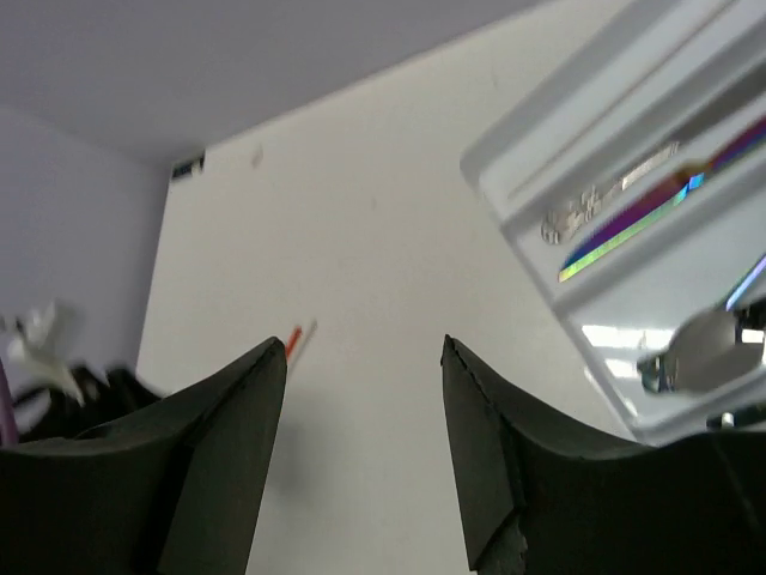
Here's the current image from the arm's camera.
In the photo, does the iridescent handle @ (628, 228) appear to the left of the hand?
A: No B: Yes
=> A
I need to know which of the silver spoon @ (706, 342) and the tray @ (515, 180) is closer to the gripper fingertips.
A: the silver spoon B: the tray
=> A
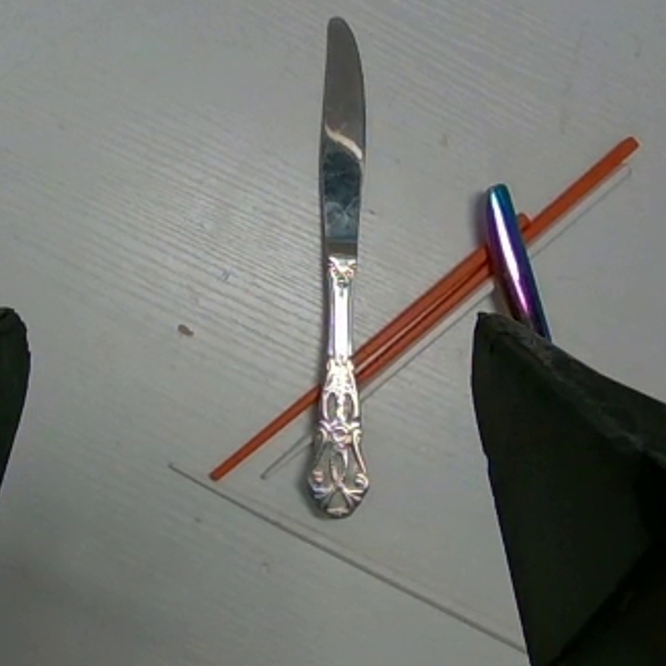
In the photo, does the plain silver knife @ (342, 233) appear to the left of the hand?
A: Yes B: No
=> B
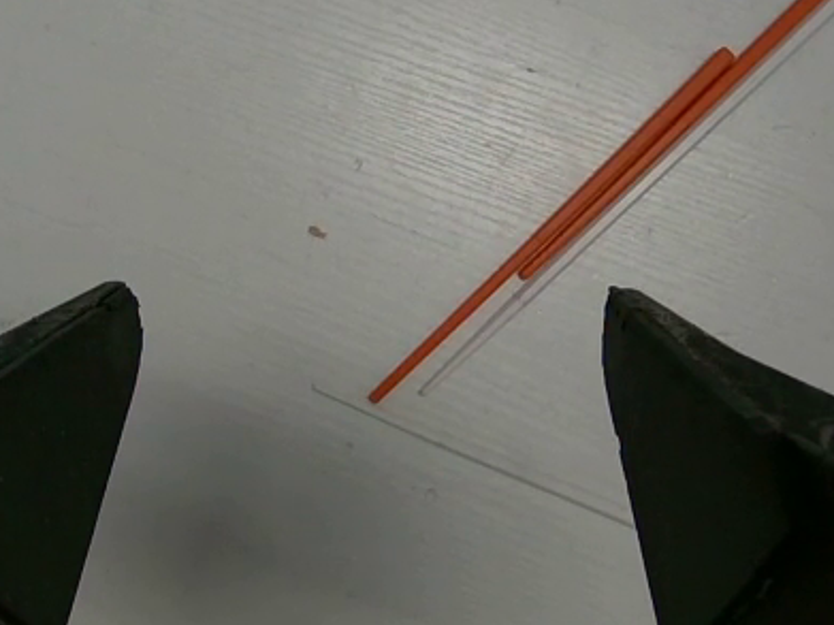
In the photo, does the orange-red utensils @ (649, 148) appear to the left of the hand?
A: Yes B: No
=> B
